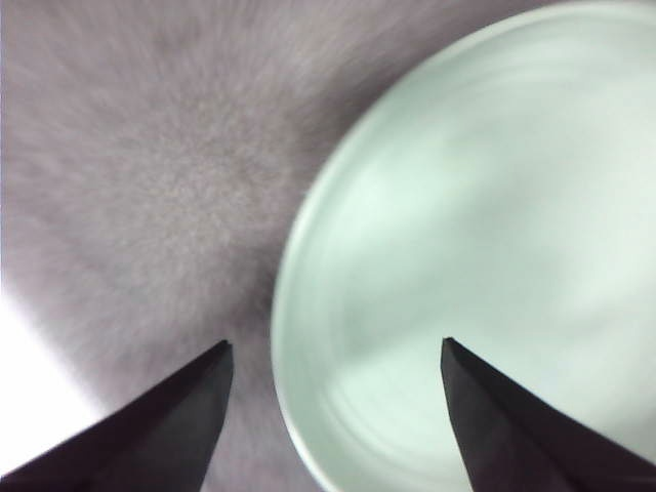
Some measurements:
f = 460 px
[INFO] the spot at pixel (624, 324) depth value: 20 centimeters
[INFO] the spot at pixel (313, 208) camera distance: 13 centimeters
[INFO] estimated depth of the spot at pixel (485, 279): 18 centimeters
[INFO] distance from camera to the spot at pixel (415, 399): 18 centimeters
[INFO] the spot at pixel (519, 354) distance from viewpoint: 19 centimeters
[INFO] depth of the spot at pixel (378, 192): 15 centimeters
